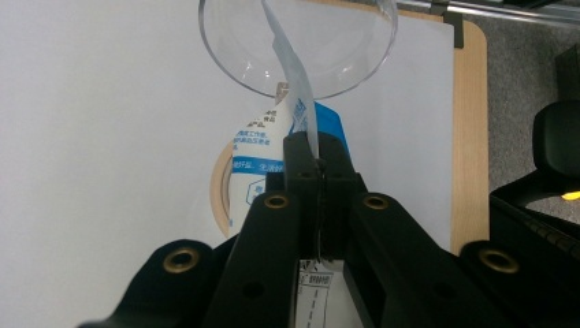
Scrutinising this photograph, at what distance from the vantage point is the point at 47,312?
0.224m

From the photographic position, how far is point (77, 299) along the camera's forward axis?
0.744 feet

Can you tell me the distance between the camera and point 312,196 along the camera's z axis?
0.283 feet

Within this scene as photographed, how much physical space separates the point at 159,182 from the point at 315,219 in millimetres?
203

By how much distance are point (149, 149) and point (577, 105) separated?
43.5 cm

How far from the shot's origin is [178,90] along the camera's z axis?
27.4cm

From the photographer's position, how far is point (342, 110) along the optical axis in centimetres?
27.6

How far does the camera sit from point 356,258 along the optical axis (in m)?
0.080

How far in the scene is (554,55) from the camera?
1.086 meters

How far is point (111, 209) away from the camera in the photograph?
0.245 meters

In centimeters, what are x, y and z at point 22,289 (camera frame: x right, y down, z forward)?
(-20.6, 9.6, 22.8)

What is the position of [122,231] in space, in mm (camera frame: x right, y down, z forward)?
(-137, 55, 241)

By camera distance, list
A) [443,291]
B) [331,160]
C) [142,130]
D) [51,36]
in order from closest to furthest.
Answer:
[443,291] → [331,160] → [142,130] → [51,36]

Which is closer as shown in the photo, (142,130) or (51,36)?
(142,130)

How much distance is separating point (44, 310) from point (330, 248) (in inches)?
10.04

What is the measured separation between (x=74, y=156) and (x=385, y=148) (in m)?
0.273

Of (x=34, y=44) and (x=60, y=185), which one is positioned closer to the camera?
(x=60, y=185)

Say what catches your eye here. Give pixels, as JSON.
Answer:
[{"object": "clear round bowl", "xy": [297, 47]}]
